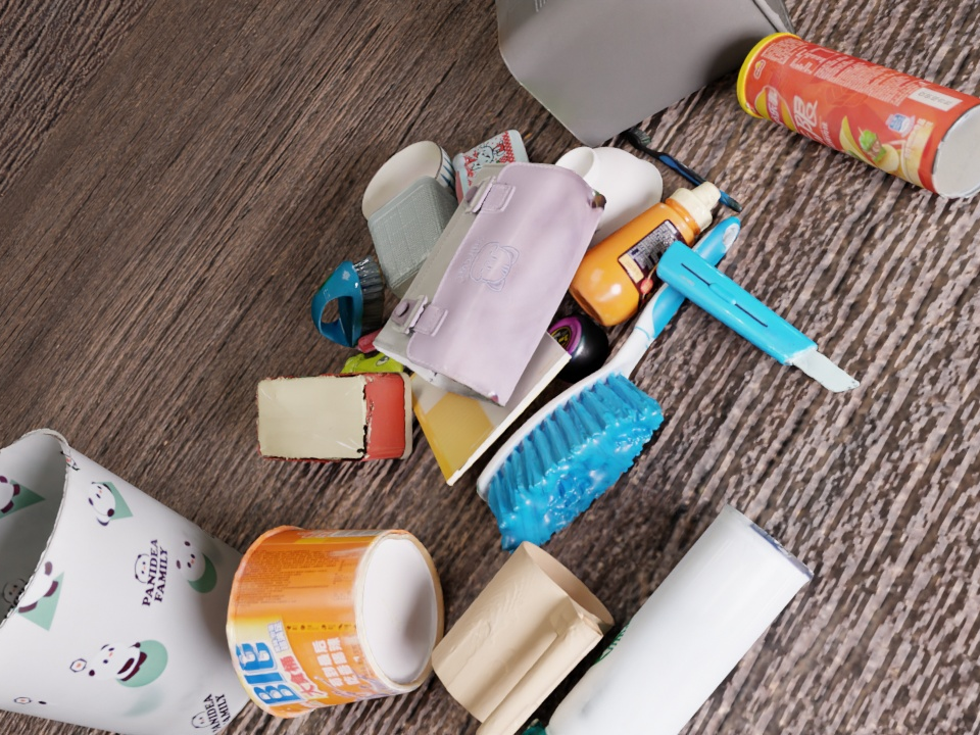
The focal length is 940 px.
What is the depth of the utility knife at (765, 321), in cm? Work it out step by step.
Edge pixels: (662, 255), (845, 390)
True size across the view ≈ 16.8 cm
Size in pixels = √((845 − 662)² + (390 − 255)²) = 227 px
Distance = focal length × true size ÷ size in pixels = 940 × 16.8 ÷ 227 = 69.6 cm
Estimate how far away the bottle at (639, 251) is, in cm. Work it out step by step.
Edge pixels: (709, 182), (594, 319)
True size across the view ≈ 15.1 cm
Size in pixels = √((709 − 594)² + (319 − 182)²) = 179 px
Distance = focal length × true size ÷ size in pixels = 940 × 15.1 ÷ 179 = 79.3 cm
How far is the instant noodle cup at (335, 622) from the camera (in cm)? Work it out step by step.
Edge pixels: (226, 624), (445, 624)
True size across the view ≈ 17.0 cm
Size in pixels = 445 − 226 = 219 px
Distance = focal length × true size ÷ size in pixels = 940 × 17.0 ÷ 219 = 73.0 cm
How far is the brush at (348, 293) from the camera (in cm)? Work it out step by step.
Edge pixels: (347, 261), (347, 347)
True size across the view ≈ 8.9 cm
Size in pixels = 347 − 261 = 86 px
Distance = focal length × true size ÷ size in pixels = 940 × 8.9 ÷ 86 = 97.3 cm
